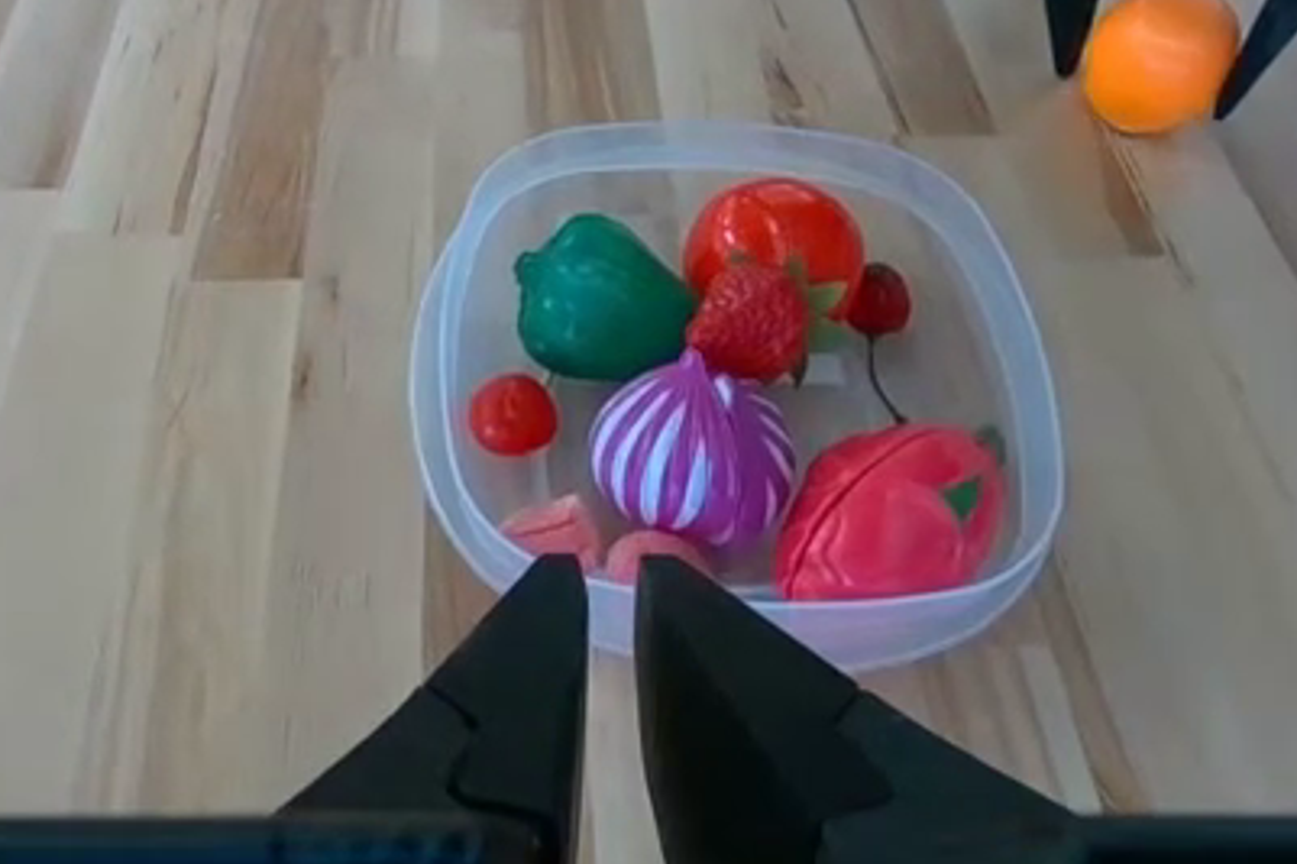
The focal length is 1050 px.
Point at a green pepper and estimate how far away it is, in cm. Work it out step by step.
Position in the image: (606, 305)
Opposite edges: (541, 362), (651, 252)
Size in pixels = √((651 - 541)² + (362 - 252)²) = 156 px
Real size ≈ 4.7 cm
Depth = focal length · real size / size in pixels = 1050 · 4.7 / 156 = 31.6 cm
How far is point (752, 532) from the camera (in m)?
0.28
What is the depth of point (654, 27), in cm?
44.9
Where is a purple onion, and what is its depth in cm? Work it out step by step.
Position in the image: (693, 454)
Opposite edges: (624, 385), (766, 526)
Size in pixels = √((766 - 624)² + (526 - 385)²) = 200 px
Real size ≈ 5.5 cm
Depth = focal length · real size / size in pixels = 1050 · 5.5 / 200 = 28.9 cm
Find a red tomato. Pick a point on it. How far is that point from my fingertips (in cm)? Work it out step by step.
Where the fingertips would meet: pixel (629, 610), depth ≈ 11.0 cm
Red tomato: pixel (512, 419), depth ≈ 31.7 cm
Ahead = object depth - fingertip depth = 31.7 - 11.0 = 20.7 cm
Right of the fingertips ≈ -1.6 cm
Down from the fingertips ≈ -2.2 cm
Distance = √(ahead² + right² + down²) = √(20.7² + (-1.6)² + (-2.2)²) = 20.9 cm
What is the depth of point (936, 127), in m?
0.42
